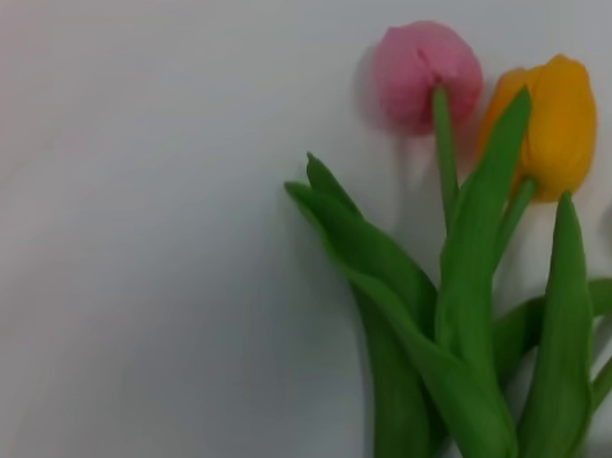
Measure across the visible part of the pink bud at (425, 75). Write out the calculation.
True size ≈ 3.1 cm
Endpoints: (379, 87), (479, 63)
Size in pixels = sqrt((479 - 379)^2 + (87 - 63)^2) = 103 px
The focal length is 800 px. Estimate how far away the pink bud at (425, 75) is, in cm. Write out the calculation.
Depth = focal length * true size / size in pixels = 800 * 3.1 / 103 = 24.1 cm
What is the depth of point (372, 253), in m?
0.21
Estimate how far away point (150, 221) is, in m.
0.24
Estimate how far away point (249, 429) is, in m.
0.22
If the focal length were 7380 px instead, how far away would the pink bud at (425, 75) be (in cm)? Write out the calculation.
Depth = focal length * true size / size in pixels = 7380 * 3.1 / 103 = 222.1 cm
